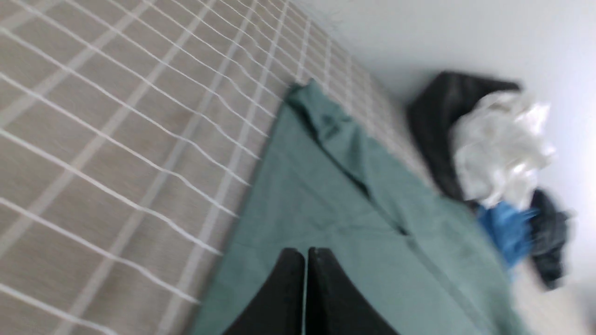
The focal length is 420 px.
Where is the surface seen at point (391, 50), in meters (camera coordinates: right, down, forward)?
(0.163, -0.220, 0.756)

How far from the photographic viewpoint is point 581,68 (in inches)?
28.87

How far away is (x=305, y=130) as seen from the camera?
479mm

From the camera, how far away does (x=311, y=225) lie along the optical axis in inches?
15.32

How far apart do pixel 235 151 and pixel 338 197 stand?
132mm

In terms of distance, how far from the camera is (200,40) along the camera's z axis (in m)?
0.450

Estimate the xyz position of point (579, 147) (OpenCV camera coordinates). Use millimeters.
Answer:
(547, -50, 825)

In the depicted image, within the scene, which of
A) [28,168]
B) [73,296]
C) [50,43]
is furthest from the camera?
[50,43]

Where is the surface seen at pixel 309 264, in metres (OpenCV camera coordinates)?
(0.002, 0.022, 0.103)

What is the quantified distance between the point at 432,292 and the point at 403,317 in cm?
8.3

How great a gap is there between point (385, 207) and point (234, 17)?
1.005 ft

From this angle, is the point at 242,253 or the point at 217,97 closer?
the point at 242,253

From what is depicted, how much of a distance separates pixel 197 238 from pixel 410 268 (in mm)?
281

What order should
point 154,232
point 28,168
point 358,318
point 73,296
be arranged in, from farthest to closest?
1. point 154,232
2. point 28,168
3. point 73,296
4. point 358,318

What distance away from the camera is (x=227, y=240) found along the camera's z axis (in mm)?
306

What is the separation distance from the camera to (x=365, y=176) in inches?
20.15

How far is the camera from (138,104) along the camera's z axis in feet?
1.065

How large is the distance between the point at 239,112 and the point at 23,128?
199mm

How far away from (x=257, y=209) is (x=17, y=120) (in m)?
0.175

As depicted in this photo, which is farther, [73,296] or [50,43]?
[50,43]

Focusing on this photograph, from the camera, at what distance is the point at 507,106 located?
74.2cm

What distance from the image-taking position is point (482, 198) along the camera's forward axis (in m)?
0.701

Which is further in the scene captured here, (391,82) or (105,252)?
(391,82)
